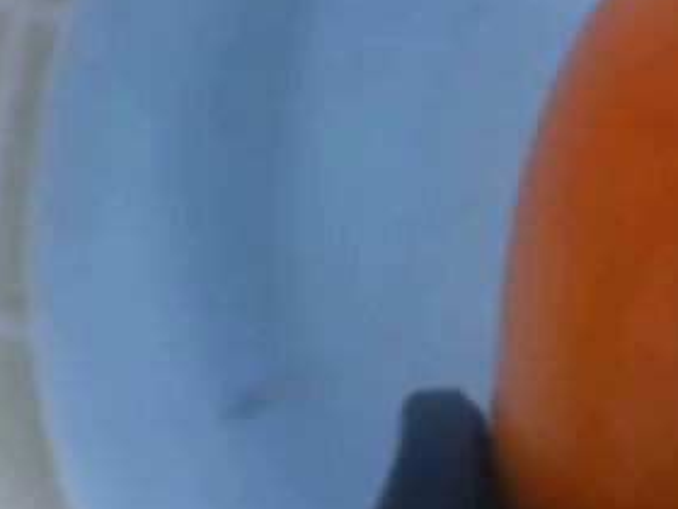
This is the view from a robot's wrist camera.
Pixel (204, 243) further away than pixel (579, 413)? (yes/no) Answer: yes
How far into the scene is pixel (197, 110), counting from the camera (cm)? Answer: 17.2 centimetres
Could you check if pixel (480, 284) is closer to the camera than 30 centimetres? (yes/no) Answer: yes
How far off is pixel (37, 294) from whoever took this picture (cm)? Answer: 17.7 centimetres
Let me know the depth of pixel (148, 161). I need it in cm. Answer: 17.3 centimetres
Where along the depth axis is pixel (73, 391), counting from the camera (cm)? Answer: 17.8 centimetres
